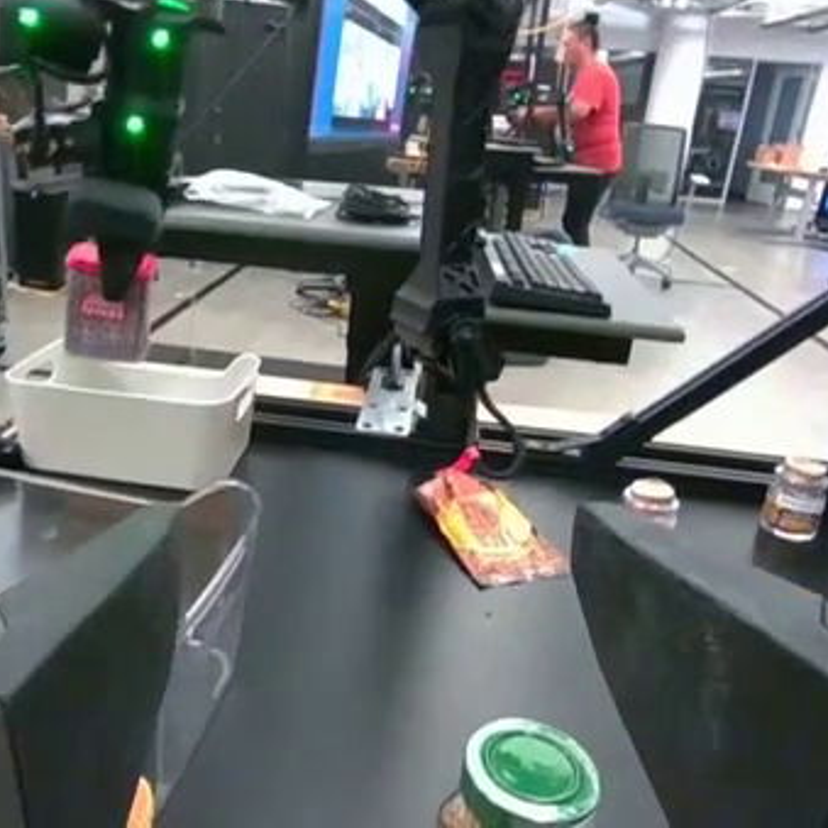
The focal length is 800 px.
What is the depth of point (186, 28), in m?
0.525
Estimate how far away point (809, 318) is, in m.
0.654
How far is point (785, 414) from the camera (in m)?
3.112
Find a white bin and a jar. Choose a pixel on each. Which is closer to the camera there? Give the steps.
White bin: pixel (125, 423), depth ≈ 63.3 cm
Jar: pixel (528, 775), depth ≈ 26.2 cm
Compare the depths: 26.2 < 63.3
Answer: jar
